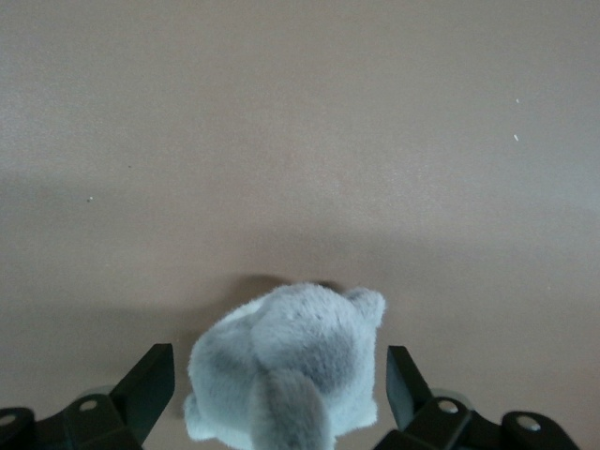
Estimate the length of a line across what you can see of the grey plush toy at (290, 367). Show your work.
Real span ≈ 8.4 cm
Opposite edges: (189, 360), (374, 374)
Apparent span = √((374 - 189)² + (374 - 360)²) = 186 px
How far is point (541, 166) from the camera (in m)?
0.254
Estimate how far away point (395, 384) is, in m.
0.134
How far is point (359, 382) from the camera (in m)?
0.153
